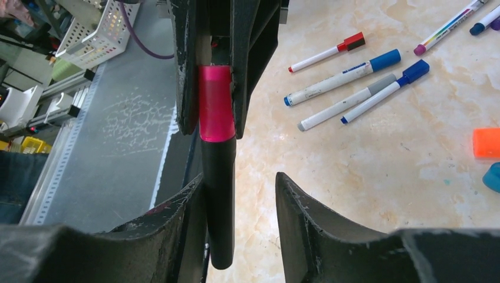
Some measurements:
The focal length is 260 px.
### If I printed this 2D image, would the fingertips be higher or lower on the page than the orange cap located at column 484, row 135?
Lower

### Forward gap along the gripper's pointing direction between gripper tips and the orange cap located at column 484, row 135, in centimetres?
6.5 cm

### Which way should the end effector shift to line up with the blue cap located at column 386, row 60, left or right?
Right

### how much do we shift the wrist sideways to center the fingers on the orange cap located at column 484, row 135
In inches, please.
Right: 8.2 in

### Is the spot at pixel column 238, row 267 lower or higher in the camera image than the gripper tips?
Lower

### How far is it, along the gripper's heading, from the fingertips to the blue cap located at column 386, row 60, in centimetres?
18.0 cm

